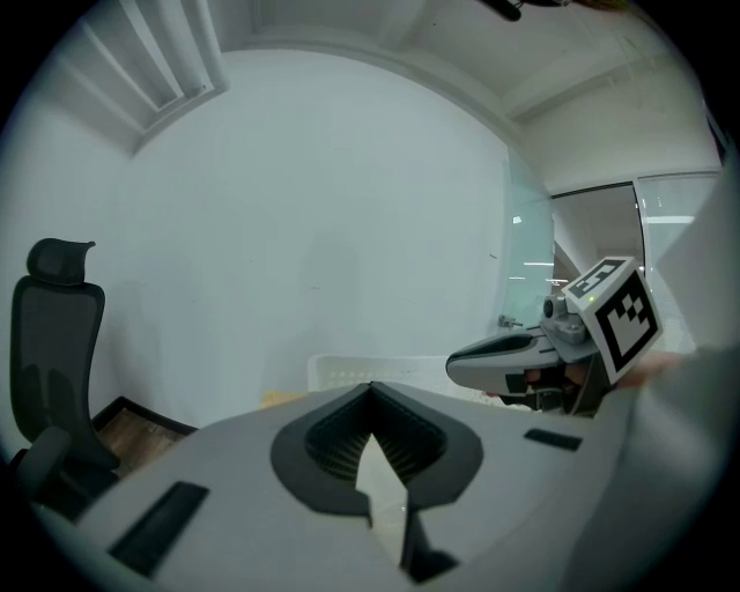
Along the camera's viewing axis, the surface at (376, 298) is 81 cm out.
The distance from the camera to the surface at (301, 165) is 62 cm.
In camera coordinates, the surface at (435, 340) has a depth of 95 cm.
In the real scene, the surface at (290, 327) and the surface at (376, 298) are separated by 40 cm, point to point.
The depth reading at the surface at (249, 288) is 64 cm.
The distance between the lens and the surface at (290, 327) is 71 cm.
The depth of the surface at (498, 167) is 96 cm.
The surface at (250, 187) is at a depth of 58 cm.
